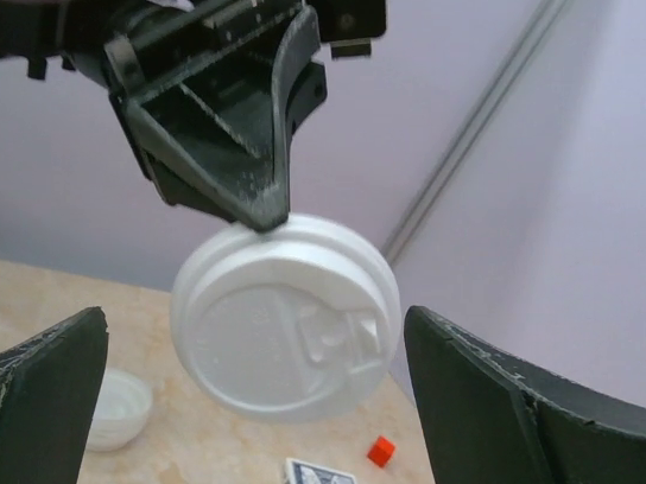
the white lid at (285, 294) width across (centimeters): 8.2
